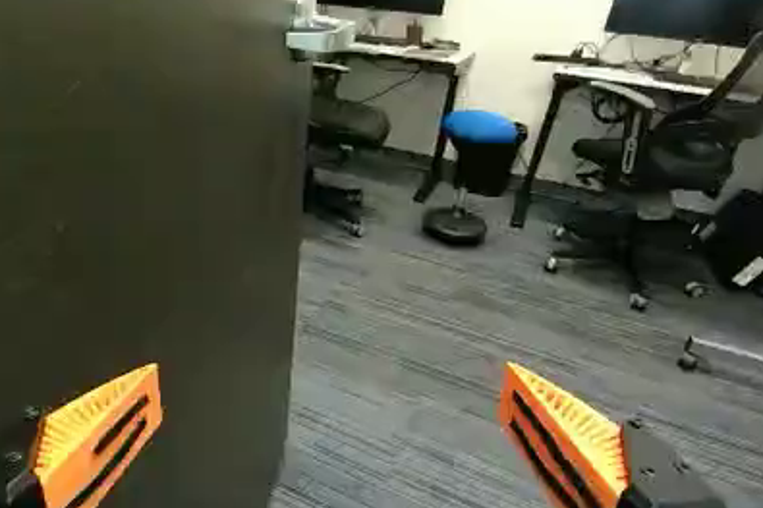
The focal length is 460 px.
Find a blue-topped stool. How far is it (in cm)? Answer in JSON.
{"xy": [485, 140], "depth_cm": 193.9}
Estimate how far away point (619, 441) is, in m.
0.132
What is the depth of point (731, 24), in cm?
201.3
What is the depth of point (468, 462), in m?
1.230
